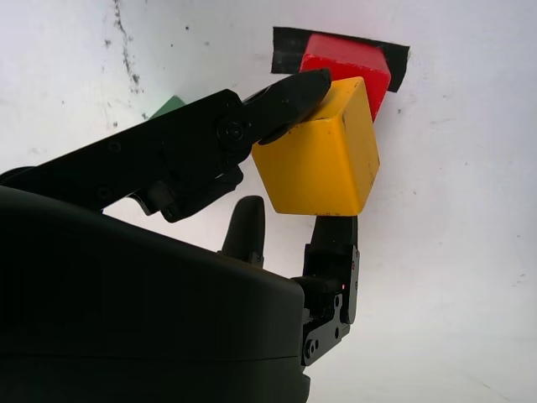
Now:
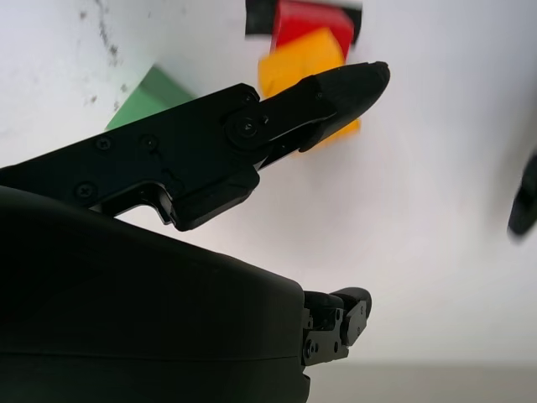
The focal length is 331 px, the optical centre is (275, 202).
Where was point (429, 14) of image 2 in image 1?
[492, 59]
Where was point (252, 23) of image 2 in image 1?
[279, 60]
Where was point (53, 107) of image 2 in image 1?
[77, 129]
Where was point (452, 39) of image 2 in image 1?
[521, 90]
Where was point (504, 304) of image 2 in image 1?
out of view
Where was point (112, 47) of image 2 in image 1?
[134, 76]
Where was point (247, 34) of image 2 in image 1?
[274, 72]
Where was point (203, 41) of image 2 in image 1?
[226, 75]
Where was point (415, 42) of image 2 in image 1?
[472, 90]
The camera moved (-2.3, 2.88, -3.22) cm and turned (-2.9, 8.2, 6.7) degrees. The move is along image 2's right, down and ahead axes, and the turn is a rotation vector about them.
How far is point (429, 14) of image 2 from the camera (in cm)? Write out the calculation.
Match in image 1: (492, 59)
Lens distortion: small
Without the rotation = (492, 59) rotated by (2.9, -8.2, -6.7) degrees = (416, 30)
Parallax in y = 30 - 14 = 16 px
Pixels from centre = 30 - 202 = -172 px
Depth = (focal length * move down - pixels from centre * move ahead) / parallax = (331 * 2.88 - (-172) * (-3.22)) / 16 = (953.28 - 553.84) / 16 = 399.44 / 16 = 25.0 cm
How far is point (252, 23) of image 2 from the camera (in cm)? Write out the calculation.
Match in image 1: (279, 60)
Lens distortion: small
Without the rotation = (279, 60) rotated by (2.9, -8.2, -6.7) degrees = (213, 41)
Parallax in x = 213 - 252 = -39 px
Pixels from centre = 213 - 275 = -62 px
Depth = (focal length * move right - pixels from centre * move ahead) / parallax = (331 * (-2.3) - (-62) * (-3.22)) / (-39) = (-761.3 - 199.64) / (-39) = -960.94 / (-39) = 24.6 cm
